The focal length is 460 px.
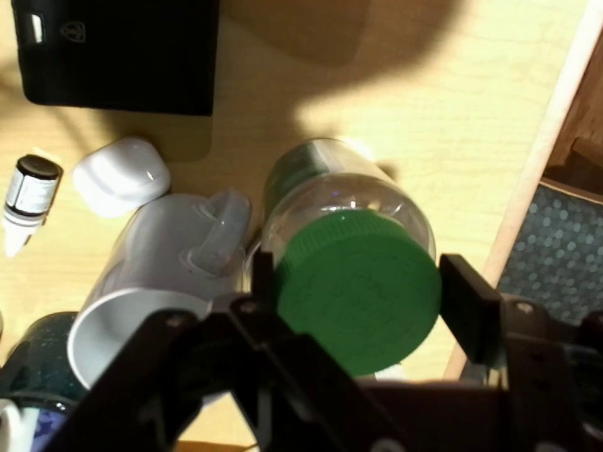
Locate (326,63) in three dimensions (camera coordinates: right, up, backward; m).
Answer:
(0.015, 0.102, -0.291)

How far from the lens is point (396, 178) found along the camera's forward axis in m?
0.34

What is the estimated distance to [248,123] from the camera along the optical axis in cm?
30.3

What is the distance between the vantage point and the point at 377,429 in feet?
0.24

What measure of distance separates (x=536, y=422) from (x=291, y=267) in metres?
0.09

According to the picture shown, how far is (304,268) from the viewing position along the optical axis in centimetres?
14.8

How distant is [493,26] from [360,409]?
0.937 ft

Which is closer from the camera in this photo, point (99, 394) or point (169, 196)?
point (99, 394)

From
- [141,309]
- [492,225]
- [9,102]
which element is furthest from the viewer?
[492,225]

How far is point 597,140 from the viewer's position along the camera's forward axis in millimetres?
1232

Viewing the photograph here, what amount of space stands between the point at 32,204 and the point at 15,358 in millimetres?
124

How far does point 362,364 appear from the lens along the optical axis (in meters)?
0.16

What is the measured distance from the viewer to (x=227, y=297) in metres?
0.13

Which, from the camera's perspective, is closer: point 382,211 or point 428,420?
point 428,420

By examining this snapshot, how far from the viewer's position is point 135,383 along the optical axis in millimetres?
91

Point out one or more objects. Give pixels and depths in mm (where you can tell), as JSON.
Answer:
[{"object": "black wallet", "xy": [119, 57], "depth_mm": 250}, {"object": "green ribbed round cap", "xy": [361, 301], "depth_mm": 153}, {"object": "bottle", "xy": [345, 189]}]

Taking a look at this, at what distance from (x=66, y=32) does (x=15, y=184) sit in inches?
4.00

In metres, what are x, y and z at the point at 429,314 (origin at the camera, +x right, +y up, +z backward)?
(0.043, -0.030, -0.158)
